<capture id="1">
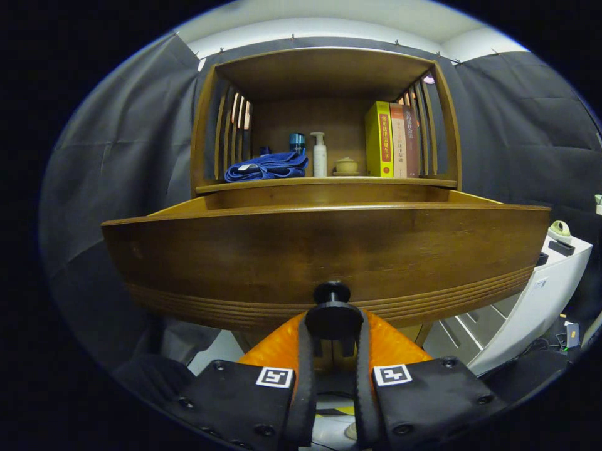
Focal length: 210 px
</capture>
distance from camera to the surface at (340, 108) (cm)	61.8
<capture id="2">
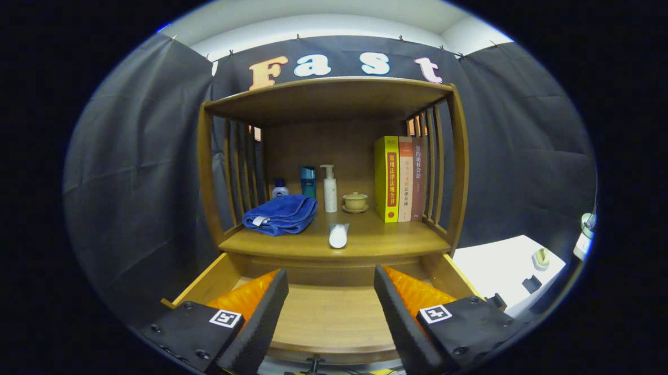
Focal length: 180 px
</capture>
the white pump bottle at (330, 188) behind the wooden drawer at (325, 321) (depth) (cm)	36.3
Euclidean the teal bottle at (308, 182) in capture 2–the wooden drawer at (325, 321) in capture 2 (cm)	47.6
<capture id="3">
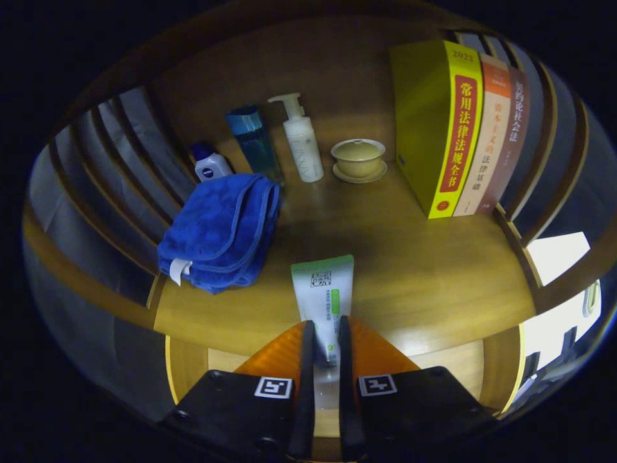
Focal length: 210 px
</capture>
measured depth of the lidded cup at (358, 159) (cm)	27.5
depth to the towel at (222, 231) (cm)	22.8
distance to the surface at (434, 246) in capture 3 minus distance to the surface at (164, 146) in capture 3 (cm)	-6.2
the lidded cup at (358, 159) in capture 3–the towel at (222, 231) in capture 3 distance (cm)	20.9
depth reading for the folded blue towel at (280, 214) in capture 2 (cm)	45.2
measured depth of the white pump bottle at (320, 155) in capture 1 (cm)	62.6
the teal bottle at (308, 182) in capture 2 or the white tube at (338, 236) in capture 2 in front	white tube
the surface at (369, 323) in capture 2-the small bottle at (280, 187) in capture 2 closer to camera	surface at (369, 323) in capture 2
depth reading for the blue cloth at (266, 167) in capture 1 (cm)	44.1
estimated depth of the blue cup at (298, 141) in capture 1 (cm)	60.8
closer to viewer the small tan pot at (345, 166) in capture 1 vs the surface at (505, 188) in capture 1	small tan pot at (345, 166) in capture 1
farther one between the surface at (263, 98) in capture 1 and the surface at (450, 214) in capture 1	surface at (263, 98) in capture 1
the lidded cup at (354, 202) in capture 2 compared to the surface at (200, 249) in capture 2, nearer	lidded cup at (354, 202) in capture 2
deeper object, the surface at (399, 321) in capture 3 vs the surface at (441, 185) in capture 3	surface at (441, 185) in capture 3
